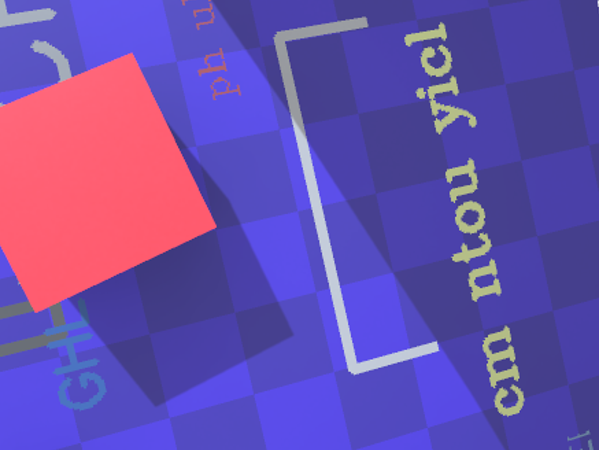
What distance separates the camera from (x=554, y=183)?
14.5cm

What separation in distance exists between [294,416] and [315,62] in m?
0.067

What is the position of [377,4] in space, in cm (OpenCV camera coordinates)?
(1.5, -4.3, 13.9)

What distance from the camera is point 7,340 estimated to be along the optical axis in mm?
128

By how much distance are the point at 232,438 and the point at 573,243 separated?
0.078m

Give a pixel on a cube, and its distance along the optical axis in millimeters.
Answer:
[80,180], 103 millimeters

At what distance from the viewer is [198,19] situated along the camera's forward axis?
133mm

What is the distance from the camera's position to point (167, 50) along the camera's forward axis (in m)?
0.132

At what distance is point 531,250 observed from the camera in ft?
0.474

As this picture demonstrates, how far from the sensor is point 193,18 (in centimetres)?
13.3

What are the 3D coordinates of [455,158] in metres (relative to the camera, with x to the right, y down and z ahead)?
(0.031, -0.013, 0.142)

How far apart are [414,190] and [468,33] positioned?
0.033 m

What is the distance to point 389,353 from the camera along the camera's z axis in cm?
13.9

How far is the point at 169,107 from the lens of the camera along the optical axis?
132 mm

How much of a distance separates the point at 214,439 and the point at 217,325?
0.021 m
